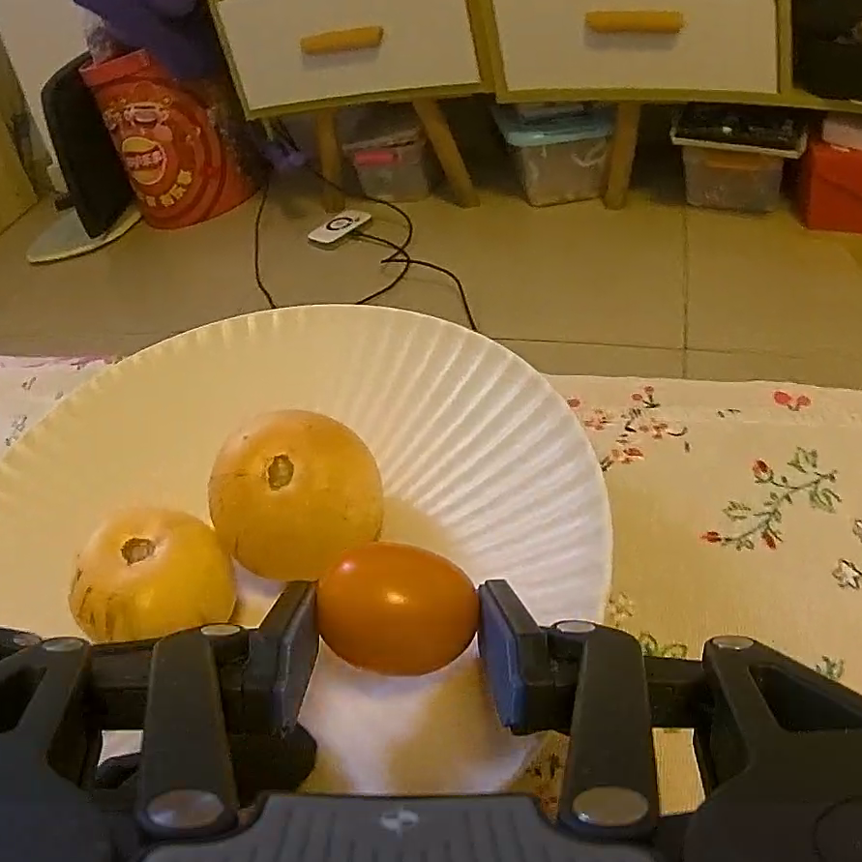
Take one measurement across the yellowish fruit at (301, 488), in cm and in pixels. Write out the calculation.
Real span ~ 4.8 cm
Opposite edges: (223, 541), (364, 446)
Span in the image = sqrt((364 - 223)**2 + (541 - 446)**2) = 170 px
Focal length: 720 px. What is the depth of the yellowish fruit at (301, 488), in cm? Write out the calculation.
Distance from the camera = focal length * real span / span in the image = 720 * 4.8 / 170 = 20.3 cm
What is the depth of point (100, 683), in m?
0.087
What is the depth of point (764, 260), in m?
0.821
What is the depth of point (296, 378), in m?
0.252
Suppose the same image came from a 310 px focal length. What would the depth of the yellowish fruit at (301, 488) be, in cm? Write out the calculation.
Distance from the camera = focal length * real span / span in the image = 310 * 4.8 / 170 = 8.8 cm
